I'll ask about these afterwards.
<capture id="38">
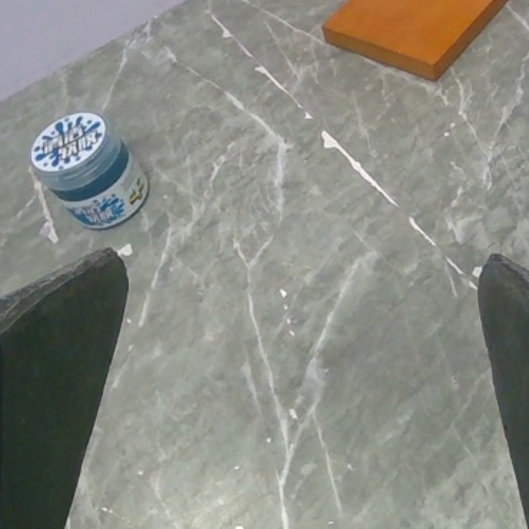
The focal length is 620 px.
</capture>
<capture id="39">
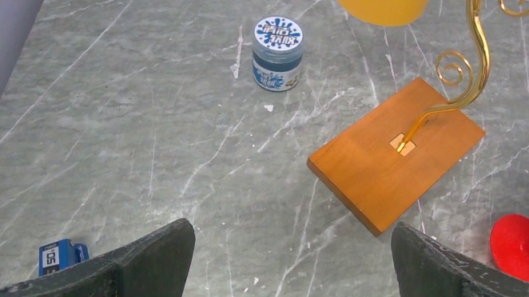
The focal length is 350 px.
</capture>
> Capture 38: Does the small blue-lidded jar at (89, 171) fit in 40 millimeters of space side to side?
No
